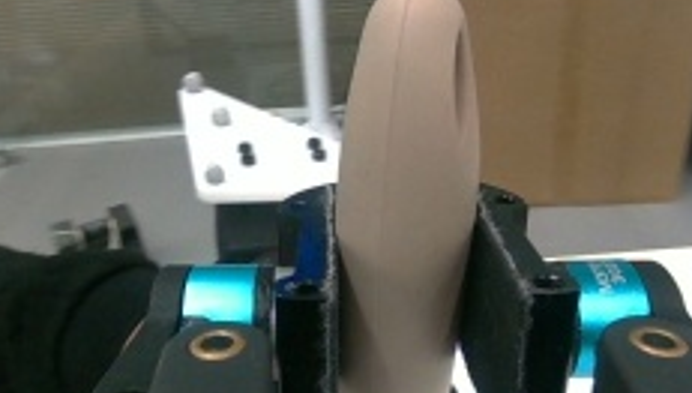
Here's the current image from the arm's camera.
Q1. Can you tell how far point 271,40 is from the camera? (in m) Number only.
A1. 2.510

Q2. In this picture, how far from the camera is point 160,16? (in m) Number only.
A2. 2.453

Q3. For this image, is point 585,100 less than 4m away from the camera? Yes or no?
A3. Yes

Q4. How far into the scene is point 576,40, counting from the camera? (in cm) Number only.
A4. 173.4

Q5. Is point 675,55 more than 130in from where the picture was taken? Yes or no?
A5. No

